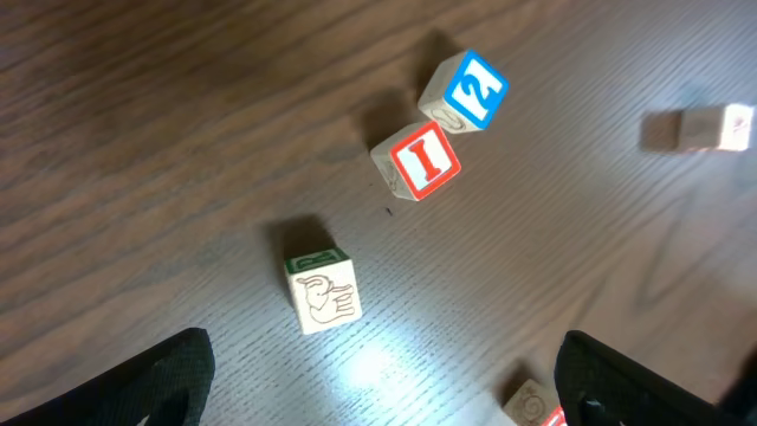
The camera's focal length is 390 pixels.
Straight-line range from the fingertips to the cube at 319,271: 85 millimetres.
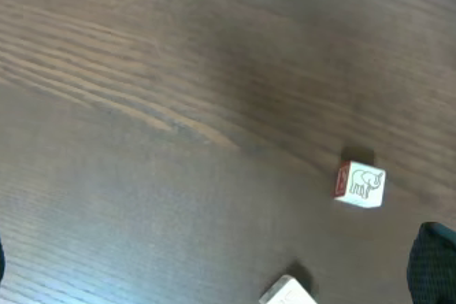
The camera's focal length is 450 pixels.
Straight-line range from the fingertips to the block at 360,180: 302 millimetres.
